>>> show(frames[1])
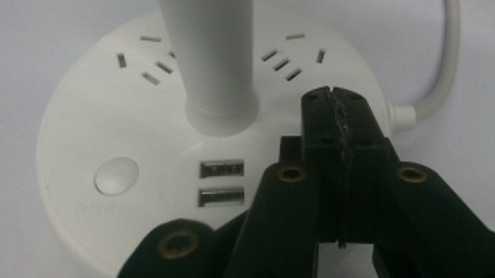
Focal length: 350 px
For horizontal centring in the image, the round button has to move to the right.
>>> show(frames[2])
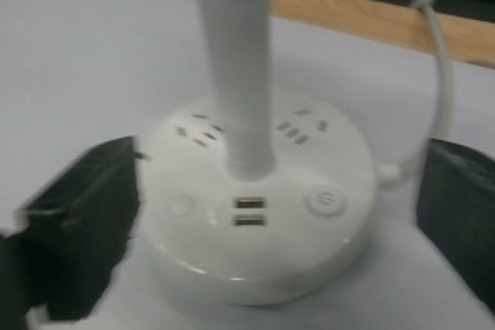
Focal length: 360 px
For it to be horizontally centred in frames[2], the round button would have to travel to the left.
